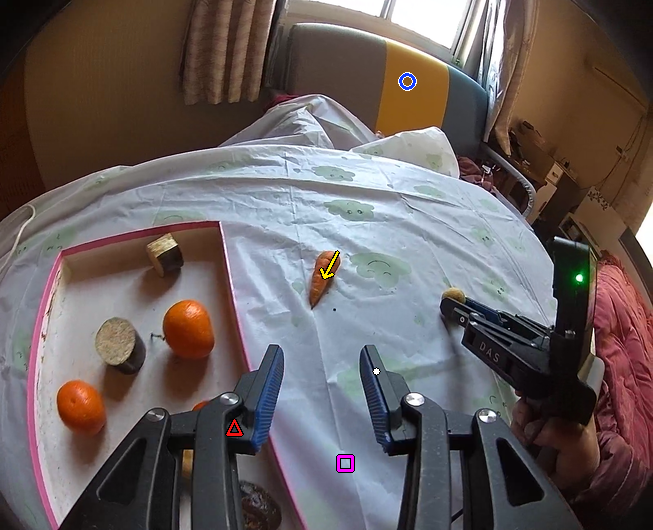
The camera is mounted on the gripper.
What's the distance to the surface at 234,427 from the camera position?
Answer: about 7cm
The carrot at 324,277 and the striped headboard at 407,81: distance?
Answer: about 109cm
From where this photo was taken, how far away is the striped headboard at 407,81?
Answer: about 77cm
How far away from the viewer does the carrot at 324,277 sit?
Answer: about 22cm
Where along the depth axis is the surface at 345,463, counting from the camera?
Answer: about 13cm
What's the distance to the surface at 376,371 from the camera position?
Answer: about 9cm
